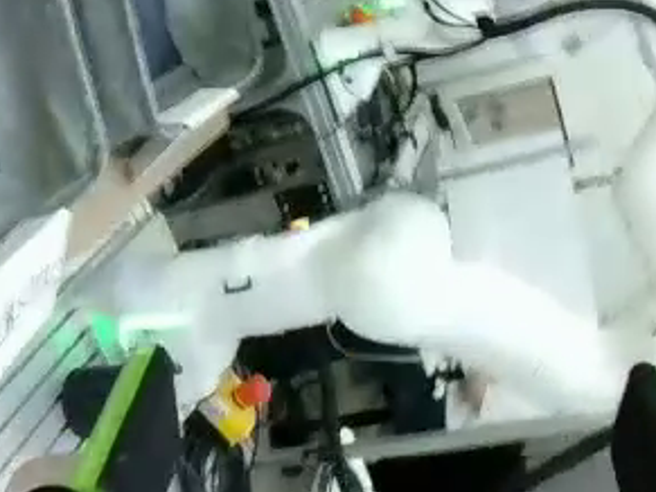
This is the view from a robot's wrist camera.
i need the depth for the surface at column 654, row 23
Roughly is fine. Don't use digits.
=> seven hundred seventy-nine millimetres
Given 1000 millimetres, is the surface at column 289, row 150 nearer the camera than that? Reply YES or NO.
=> NO
Which has the larger depth value, the surface at column 307, row 53 or the surface at column 219, row 23?
=> the surface at column 307, row 53
Along the viewing direction, how far away is the surface at column 584, row 332? Roughly is fine. Don't use digits.
=> seven hundred ninety-three millimetres
